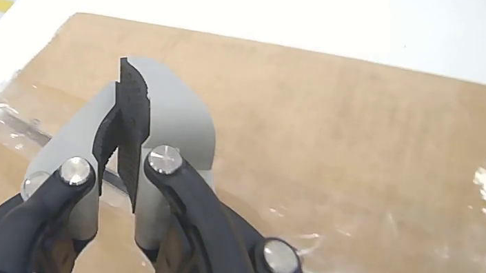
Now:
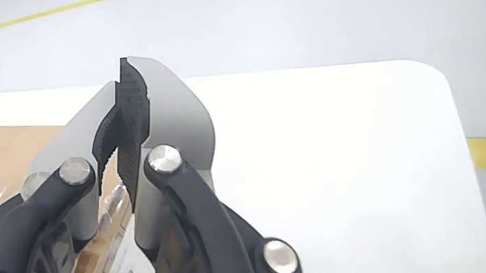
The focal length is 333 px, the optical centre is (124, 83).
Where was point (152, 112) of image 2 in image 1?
moved
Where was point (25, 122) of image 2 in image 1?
[112, 7]
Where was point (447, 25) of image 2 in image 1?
out of view
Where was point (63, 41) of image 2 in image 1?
out of view
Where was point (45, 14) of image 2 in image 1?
out of view
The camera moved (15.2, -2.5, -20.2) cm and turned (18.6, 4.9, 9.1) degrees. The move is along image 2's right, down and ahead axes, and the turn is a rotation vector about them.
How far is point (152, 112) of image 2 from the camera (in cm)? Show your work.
In image 1: it moved, so can't triangulate
Estimated depth ≈ 9.7 cm
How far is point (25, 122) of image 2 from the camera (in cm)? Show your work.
In image 1: (112, 7)
Lens distortion: small
Without the rotation = (112, 7) rotated by (-18.6, -4.9, -9.1) degrees = (81, 121)
Parallax in x = 81 − 25 = 56 px
Pixels from centre = 81 − 124 = -43 px
Depth = (focal length × move right − pixels from centre × move ahead) ÷ parallax = (333 × 15.2 − (-43) × (-20.2)) ÷ 56 = (5061.6 − 868.6) ÷ 56 = 4193 ÷ 56 = 74.9 cm
